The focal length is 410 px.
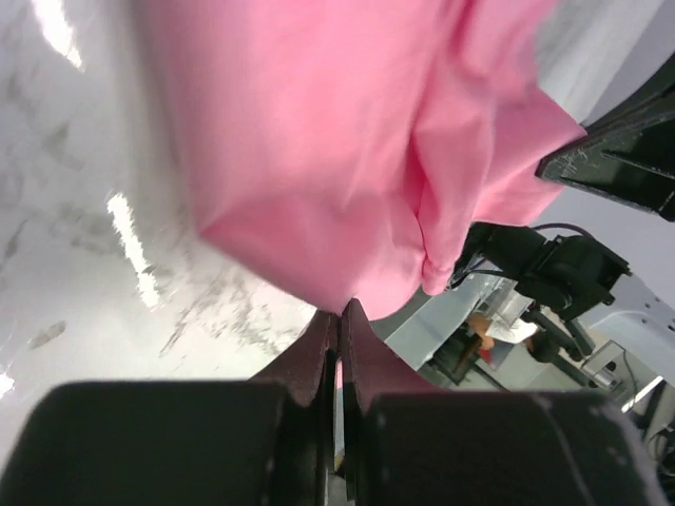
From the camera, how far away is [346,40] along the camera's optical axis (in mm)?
131

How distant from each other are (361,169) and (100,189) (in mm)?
99

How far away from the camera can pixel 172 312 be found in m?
0.162

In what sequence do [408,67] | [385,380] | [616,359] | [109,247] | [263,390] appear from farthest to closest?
[616,359] > [408,67] > [109,247] > [385,380] > [263,390]

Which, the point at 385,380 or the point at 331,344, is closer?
the point at 385,380

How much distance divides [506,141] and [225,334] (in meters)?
0.178

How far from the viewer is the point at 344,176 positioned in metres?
0.166

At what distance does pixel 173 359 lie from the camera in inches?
7.26

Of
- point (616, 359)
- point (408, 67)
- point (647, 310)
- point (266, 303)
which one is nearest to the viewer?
point (408, 67)

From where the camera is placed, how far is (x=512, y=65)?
0.207 metres

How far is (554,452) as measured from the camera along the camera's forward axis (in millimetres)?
31

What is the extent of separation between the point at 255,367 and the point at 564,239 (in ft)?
1.276

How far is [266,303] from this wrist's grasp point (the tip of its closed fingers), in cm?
7.8

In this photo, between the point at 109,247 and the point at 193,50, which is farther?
the point at 109,247

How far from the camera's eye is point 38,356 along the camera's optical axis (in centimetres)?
12.7

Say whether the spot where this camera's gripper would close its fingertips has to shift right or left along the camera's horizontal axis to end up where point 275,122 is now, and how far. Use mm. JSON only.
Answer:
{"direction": "left", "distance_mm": 19}

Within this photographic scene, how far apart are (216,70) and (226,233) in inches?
1.94

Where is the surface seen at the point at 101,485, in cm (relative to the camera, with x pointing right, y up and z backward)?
(-1.7, -1.7, -2.9)

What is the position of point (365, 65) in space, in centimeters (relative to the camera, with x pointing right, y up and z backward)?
(0.8, 6.6, -14.4)

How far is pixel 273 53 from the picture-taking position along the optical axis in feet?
0.371

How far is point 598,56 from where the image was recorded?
1.414 ft

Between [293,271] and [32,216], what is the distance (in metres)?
0.070

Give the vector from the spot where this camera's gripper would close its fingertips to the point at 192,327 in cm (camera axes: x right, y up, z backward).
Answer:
(-6.4, -1.3, -3.0)

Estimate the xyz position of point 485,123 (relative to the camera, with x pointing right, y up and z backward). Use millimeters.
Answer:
(67, 61, -194)

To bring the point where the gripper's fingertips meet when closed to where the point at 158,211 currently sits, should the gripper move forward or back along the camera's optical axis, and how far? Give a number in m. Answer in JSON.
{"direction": "back", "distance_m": 0.023}

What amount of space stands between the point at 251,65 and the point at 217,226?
0.049 meters

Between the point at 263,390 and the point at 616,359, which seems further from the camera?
the point at 616,359
